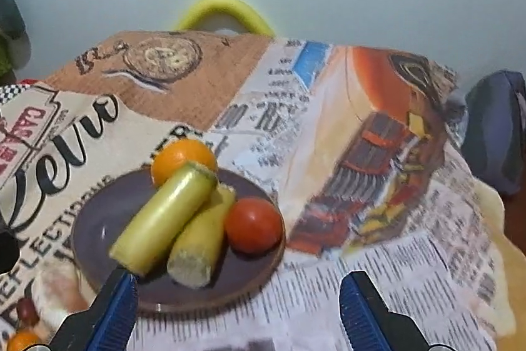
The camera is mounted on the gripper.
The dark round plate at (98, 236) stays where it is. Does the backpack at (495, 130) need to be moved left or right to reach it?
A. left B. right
A. left
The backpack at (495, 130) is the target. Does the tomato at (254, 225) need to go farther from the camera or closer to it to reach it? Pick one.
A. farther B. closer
A. farther
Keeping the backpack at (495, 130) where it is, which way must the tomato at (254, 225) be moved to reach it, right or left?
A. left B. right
B. right
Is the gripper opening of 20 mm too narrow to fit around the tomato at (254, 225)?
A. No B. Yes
B. Yes
